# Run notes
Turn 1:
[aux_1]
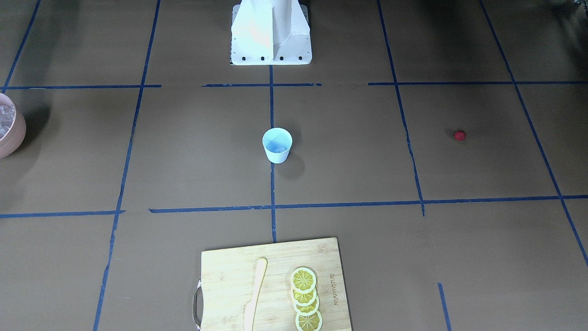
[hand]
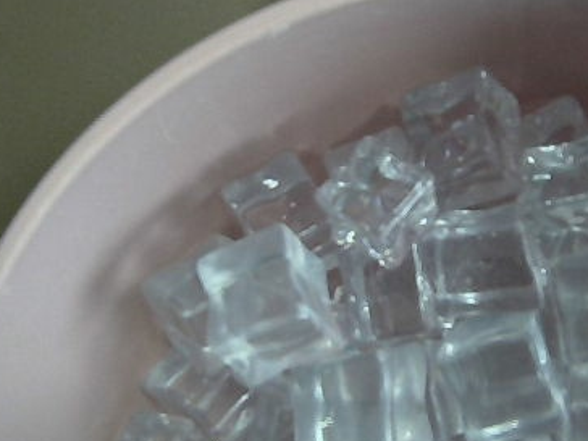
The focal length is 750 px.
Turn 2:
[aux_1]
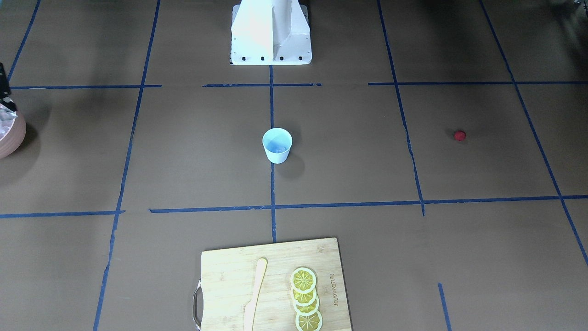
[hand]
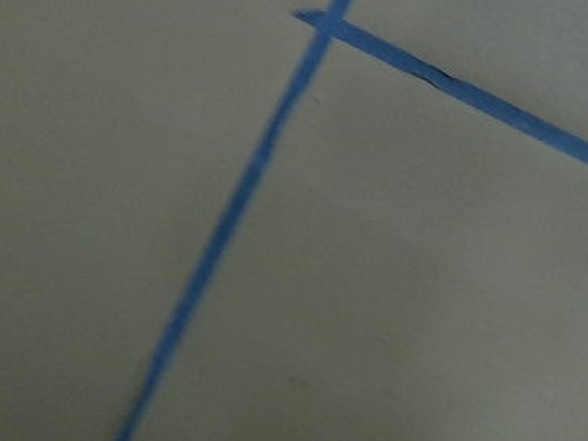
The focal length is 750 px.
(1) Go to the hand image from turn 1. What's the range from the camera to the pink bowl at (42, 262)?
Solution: 5.3 in.
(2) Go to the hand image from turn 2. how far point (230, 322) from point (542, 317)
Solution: 6.3 in.
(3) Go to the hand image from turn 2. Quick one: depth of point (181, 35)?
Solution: 15.9 in.
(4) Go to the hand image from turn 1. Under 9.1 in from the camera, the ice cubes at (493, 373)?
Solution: Yes.
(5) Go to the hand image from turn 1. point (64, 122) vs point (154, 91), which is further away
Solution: Point (64, 122).
